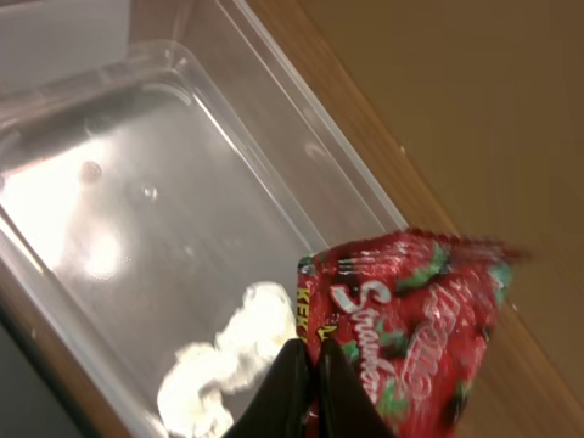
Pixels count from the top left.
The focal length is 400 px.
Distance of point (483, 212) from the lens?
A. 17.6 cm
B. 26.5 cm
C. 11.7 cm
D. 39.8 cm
D. 39.8 cm
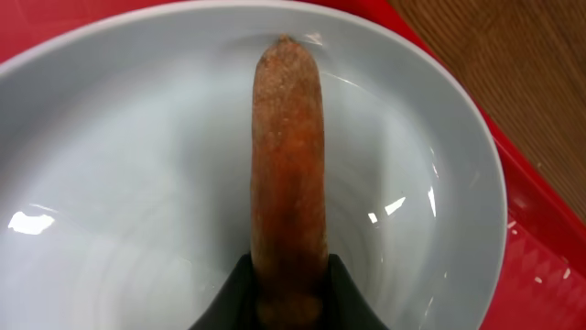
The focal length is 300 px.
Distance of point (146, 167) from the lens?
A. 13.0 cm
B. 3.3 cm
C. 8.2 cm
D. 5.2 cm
C. 8.2 cm
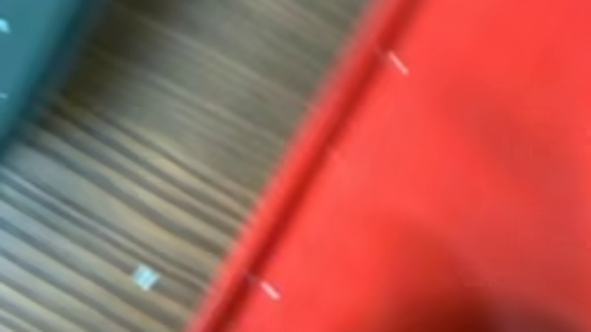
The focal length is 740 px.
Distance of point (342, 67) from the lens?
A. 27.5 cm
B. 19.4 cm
B. 19.4 cm
